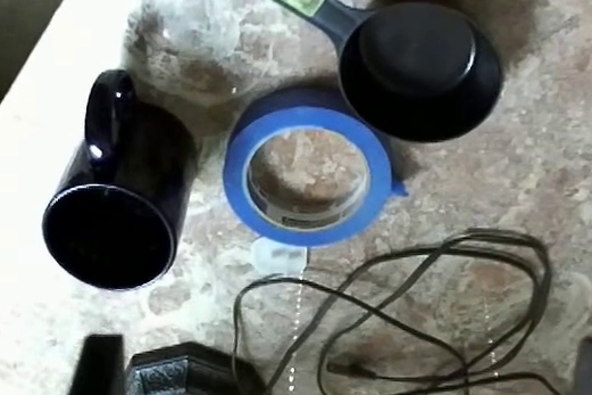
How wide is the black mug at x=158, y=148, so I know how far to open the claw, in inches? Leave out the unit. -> 2.9
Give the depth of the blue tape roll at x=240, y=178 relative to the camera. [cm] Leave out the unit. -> 53.8
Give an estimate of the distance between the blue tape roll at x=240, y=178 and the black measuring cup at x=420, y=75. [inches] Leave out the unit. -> 5.0
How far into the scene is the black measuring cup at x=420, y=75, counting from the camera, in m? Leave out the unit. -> 0.497
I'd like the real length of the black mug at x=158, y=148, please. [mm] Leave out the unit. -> 123
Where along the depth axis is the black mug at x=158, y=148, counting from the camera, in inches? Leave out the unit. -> 20.3
